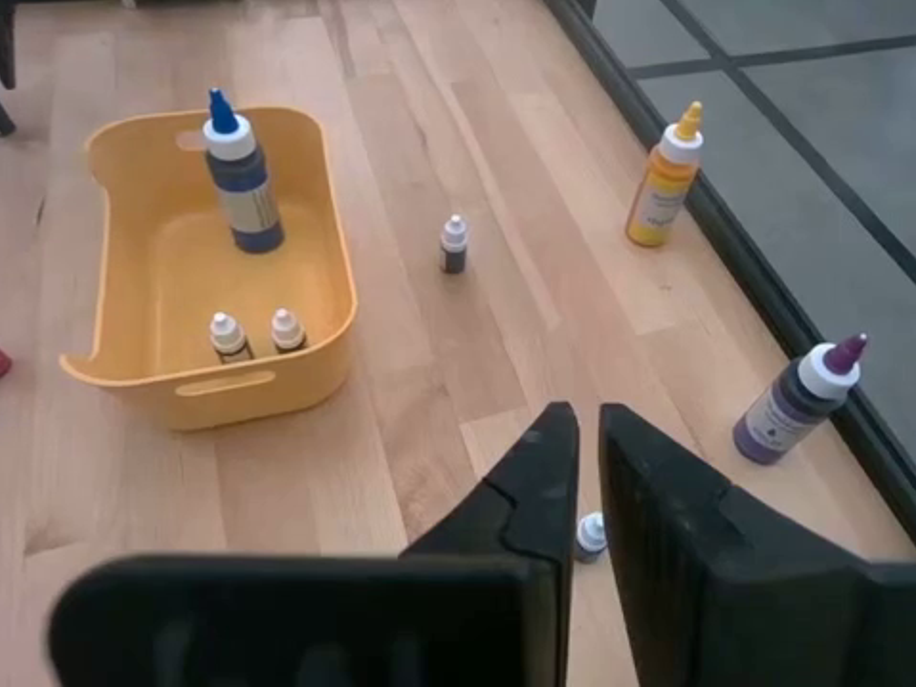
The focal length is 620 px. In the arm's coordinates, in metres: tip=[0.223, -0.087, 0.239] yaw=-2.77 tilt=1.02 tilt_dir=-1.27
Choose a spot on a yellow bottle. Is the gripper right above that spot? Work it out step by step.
Yellow bottle: pixel (676, 154)
Going straight down, the gripper lands: below the picture
Offset right in the picture ≈ 0.117 m
Offset up in the picture ≈ 0.311 m
Picture right, in the arm's axes = (cos(yaw), sin(yaw)) = (cos(-2.77), sin(-2.77)) = (-0.932, -0.363)
Picture up, in the arm's axes = (-sin(yaw), cos(yaw)) = (0.363, -0.932)
Move = offset right × picture right + offset up × picture up = 0.117 × (-0.932, -0.363) + 0.311 × (0.363, -0.932) = (0.004, -0.332) m
Target = tip + move = (0.223, -0.087) + (0.004, -0.332) = (0.227, -0.419) m
Length of the move = √(0.004² + (-0.332)²) = 0.332 m
Lined up (within 0.02 m)? 0.332 ≥ 0.02, so no
